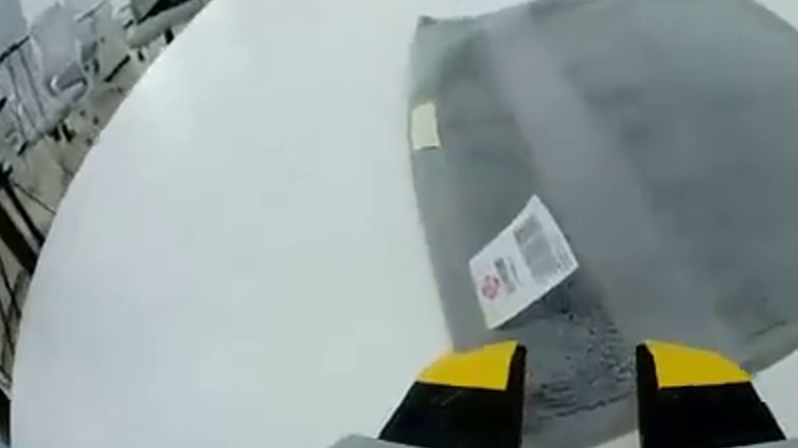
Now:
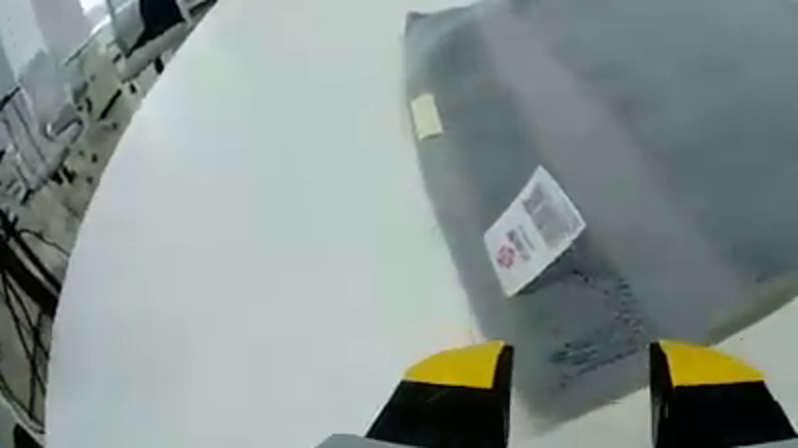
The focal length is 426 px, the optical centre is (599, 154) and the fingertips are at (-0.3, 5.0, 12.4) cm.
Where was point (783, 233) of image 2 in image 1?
[783, 282]
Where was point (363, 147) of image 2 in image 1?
[357, 151]
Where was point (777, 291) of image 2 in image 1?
[773, 343]
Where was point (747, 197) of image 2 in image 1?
[749, 242]
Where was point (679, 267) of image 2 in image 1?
[672, 310]
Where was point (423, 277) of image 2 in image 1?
[404, 296]
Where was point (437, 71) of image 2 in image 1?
[441, 81]
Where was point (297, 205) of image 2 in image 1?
[284, 202]
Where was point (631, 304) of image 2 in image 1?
[618, 351]
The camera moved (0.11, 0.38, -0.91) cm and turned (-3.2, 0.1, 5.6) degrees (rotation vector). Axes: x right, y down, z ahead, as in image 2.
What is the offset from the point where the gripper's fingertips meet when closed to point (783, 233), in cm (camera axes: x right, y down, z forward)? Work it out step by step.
Match in image 1: (783, 282)
Lens distortion: too large to triangulate
Depth ≈ 18.6 cm
Right of the camera ≈ 8.7 cm
Down from the camera ≈ 3.7 cm
From the fingertips = (right, down, depth) - fingertips = (8.7, 3.7, 18.6) - (-0.3, 5.0, 12.4) = (9.0, -1.3, 6.2) cm
Between the fingers? no
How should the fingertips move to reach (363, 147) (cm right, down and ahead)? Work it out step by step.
Match in image 1: (357, 151)
Lens distortion: too large to triangulate
Depth ≈ 23.2 cm
Right of the camera ≈ -14.5 cm
Down from the camera ≈ -0.4 cm
From the fingertips = (right, down, depth) - fingertips = (-14.5, -0.4, 23.2) - (-0.3, 5.0, 12.4) = (-14.2, -5.4, 10.8) cm
Between the fingers? no
